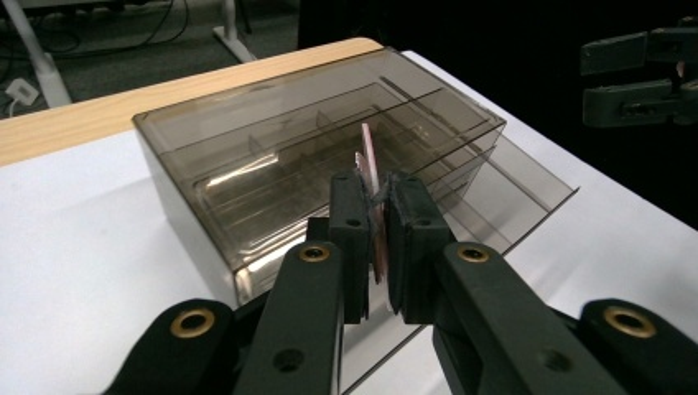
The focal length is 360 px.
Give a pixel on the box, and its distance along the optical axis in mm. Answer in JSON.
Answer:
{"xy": [272, 155], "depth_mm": 262}

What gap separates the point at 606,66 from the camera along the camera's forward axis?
27.7 centimetres

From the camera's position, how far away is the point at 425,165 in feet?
0.783

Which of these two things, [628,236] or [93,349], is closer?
[93,349]

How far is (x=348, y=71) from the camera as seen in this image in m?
0.322

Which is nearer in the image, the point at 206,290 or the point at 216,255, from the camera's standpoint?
the point at 216,255

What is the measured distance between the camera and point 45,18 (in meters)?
1.621

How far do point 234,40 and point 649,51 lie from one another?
1.803 meters

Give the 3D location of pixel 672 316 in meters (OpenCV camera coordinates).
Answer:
(0.284, 0.105, 0.312)

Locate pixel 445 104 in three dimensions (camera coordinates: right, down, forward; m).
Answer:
(0.083, -0.080, 0.307)

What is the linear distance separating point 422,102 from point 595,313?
0.933 ft

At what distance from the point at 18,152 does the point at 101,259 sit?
15.7cm

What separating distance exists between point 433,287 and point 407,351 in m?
0.196

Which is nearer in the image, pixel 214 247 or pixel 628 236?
pixel 214 247

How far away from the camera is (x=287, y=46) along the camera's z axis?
1.867 metres

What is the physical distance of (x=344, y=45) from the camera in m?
0.598

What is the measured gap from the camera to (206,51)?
1.676 meters

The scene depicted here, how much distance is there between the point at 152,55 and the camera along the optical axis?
1.579m
